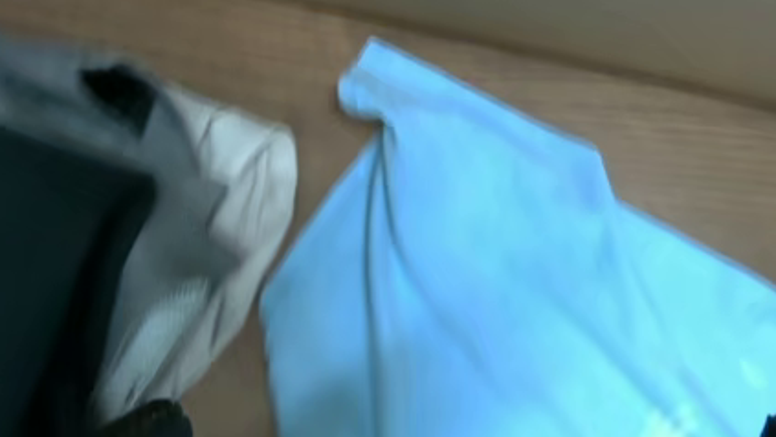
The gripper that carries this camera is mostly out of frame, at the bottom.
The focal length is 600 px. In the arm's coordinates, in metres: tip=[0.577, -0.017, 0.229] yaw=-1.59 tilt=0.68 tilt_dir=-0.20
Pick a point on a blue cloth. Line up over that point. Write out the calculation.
Blue cloth: pixel (538, 362)
Going straight down, the gripper lands at: (411, 375)
Offset right in the image ~ 0.071 m
Offset up in the image ~ 0.006 m
Image right, in the arm's axes = (cos(yaw), sin(yaw)) = (cos(-1.59), sin(-1.59)) = (-0.019, -1.000)
Image up, in the arm's axes = (-sin(yaw), cos(yaw)) = (1.000, -0.019)
Move = offset right * image right + offset up * image up = 0.071 * (-0.019, -1.000) + 0.006 * (1.000, -0.019) = (0.005, -0.071) m
New position = tip + move = (0.577, -0.017) + (0.005, -0.071) = (0.582, -0.088) m
Length of the move = sqrt(0.005**2 + (-0.071)**2) = 0.071 m
Already lined up (within 0.02 m)? 0.071 >= 0.02, so no
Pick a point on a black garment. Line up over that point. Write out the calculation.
Black garment: pixel (17, 219)
Going straight down, the gripper lands at: (411, 375)
Offset right in the image ~ -0.139 m
Offset up in the image ~ 0.054 m
Image right, in the arm's axes = (cos(yaw), sin(yaw)) = (cos(-1.59), sin(-1.59)) = (-0.019, -1.000)
Image up, in the arm's axes = (-sin(yaw), cos(yaw)) = (1.000, -0.019)
Move = offset right * image right + offset up * image up = -0.139 * (-0.019, -1.000) + 0.054 * (1.000, -0.019) = (0.057, 0.138) m
New position = tip + move = (0.577, -0.017) + (0.057, 0.138) = (0.634, 0.121) m
Length of the move = sqrt(0.057**2 + 0.138**2) = 0.149 m
Already lined up (within 0.02 m)? 0.149 >= 0.02, so no
